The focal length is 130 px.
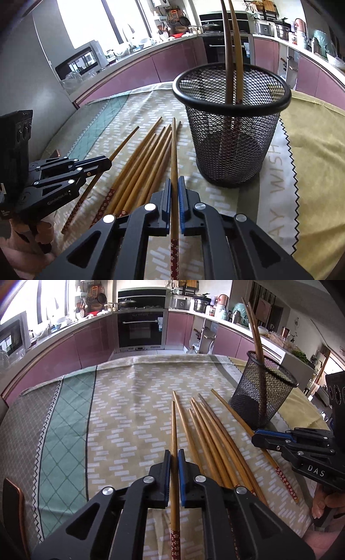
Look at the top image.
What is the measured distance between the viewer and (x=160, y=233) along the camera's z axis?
6.8cm

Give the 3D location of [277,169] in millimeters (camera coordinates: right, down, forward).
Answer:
(122, 23, 118)

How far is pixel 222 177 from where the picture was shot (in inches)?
4.70

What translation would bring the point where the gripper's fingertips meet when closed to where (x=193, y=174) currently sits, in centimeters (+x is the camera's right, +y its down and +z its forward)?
(2.2, -0.7, 2.1)

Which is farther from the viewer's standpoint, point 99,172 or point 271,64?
point 271,64

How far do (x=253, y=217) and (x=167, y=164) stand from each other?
11.9 centimetres

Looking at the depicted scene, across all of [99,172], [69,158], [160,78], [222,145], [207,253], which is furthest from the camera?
[160,78]

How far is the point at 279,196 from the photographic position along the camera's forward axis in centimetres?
10.0

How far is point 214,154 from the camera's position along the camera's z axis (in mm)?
101

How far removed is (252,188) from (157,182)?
107mm

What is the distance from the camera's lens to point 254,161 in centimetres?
9.6

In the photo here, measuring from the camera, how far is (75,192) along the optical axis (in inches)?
4.19

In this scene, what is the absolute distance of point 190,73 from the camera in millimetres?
106

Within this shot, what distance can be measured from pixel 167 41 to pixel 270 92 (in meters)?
1.515

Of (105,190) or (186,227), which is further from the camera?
(105,190)

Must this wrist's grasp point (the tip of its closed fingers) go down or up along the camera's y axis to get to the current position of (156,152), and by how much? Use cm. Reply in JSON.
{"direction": "up", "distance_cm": 3.2}

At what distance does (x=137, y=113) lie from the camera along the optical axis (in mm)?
267

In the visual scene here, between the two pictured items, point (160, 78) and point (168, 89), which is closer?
point (168, 89)

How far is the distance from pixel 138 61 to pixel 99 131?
813mm

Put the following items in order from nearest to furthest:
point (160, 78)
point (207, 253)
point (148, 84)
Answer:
point (207, 253) < point (148, 84) < point (160, 78)

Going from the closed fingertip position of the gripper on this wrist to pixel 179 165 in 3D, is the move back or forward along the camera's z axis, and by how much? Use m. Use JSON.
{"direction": "forward", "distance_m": 0.034}

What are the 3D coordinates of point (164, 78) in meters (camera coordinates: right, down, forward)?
(-0.086, -0.686, 1.146)

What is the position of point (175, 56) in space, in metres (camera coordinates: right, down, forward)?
(0.016, -1.045, 1.229)

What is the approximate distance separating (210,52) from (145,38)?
3.568 ft

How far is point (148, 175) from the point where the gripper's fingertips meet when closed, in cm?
4.8

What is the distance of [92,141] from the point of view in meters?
0.259

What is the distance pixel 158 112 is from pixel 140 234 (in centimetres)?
22.9
